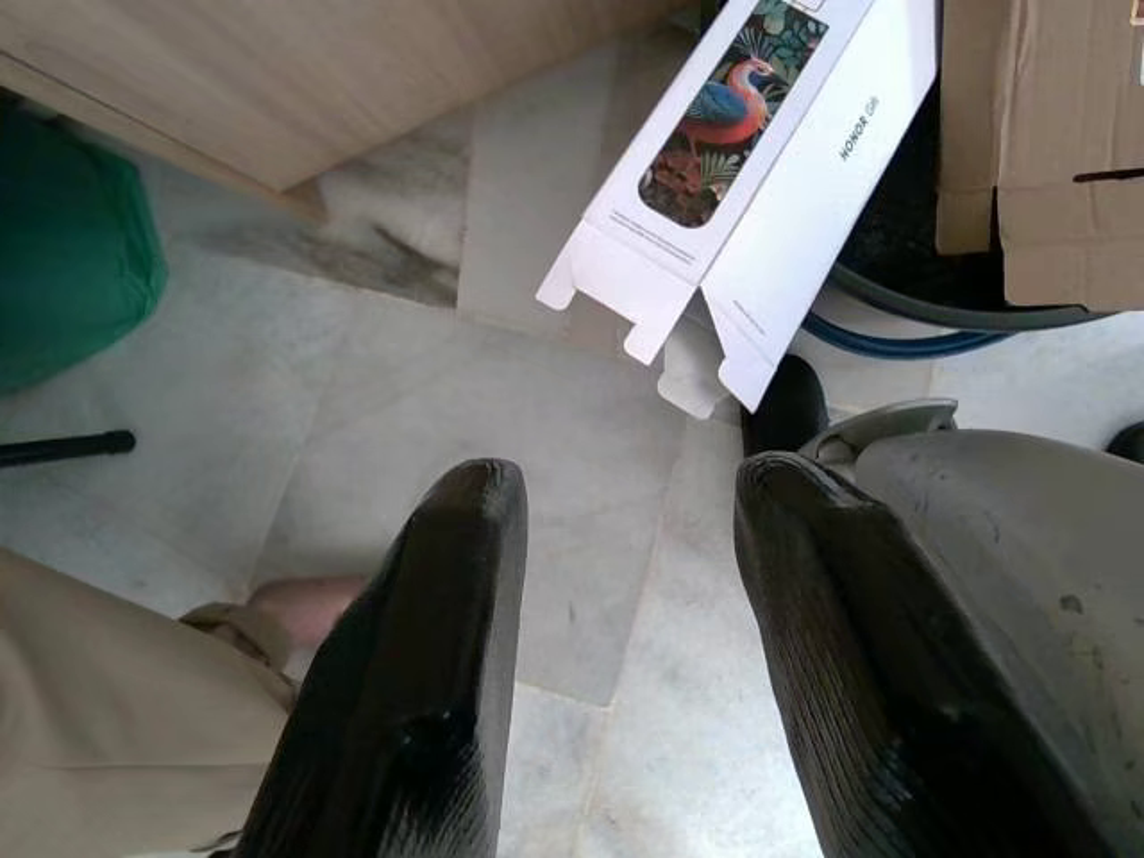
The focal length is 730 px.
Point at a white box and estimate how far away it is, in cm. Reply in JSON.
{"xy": [672, 227], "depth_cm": 32.6}
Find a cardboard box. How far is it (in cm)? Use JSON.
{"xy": [1043, 93], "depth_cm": 31.9}
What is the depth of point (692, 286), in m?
0.321
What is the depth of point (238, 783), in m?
0.358
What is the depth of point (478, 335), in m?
0.671
